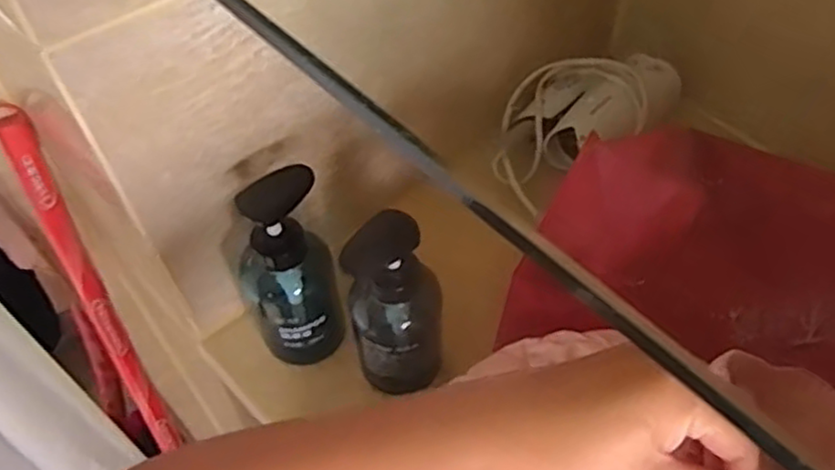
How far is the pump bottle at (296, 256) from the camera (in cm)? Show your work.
Edges: (265, 174), (305, 365)
Physical size ≈ 13.9 cm
Apparent size = √((305 − 265)² + (365 − 174)²) = 195 px
Focal length ≈ 700 px
Depth = focal length × physical size ÷ apparent size = 700 × 13.9 ÷ 195 = 49.9 cm
